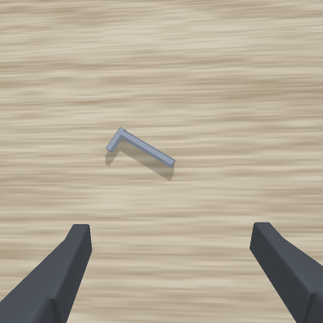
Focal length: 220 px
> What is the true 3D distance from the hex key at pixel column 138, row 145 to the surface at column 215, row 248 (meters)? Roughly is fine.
Roughly 0.09 meters.
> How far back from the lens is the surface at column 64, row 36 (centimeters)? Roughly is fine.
Roughly 20 centimeters.
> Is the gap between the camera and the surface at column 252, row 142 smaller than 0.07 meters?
No.
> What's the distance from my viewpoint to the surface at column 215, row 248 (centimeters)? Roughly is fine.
Roughly 15 centimeters.
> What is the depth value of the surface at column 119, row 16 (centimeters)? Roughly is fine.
Roughly 20 centimeters.
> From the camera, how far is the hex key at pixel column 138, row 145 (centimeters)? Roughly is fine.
Roughly 16 centimeters.
